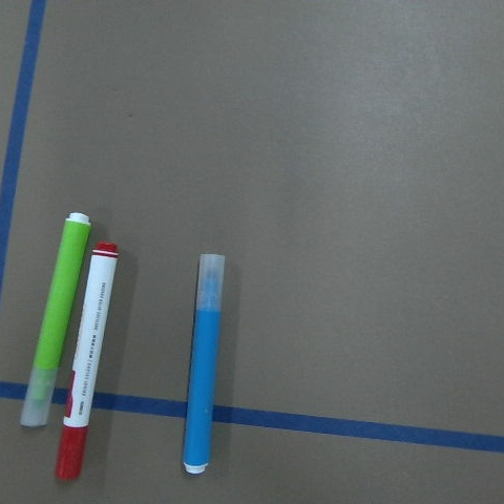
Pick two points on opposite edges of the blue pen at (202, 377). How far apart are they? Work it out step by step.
Physical size ≈ 13.3 cm
Endpoints: (195, 473), (212, 254)
Apparent size = √((212 − 195)² + (473 − 254)²) = 220 px
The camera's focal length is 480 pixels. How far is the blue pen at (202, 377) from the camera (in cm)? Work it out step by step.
Depth = focal length × physical size / apparent size = 480 × 13.3 / 220 = 29.0 cm
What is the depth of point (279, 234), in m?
0.317
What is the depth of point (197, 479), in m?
0.303
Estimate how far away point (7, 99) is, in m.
0.328
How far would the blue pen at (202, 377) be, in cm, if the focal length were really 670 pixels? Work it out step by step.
Depth = focal length × physical size / apparent size = 670 × 13.3 / 220 = 40.5 cm
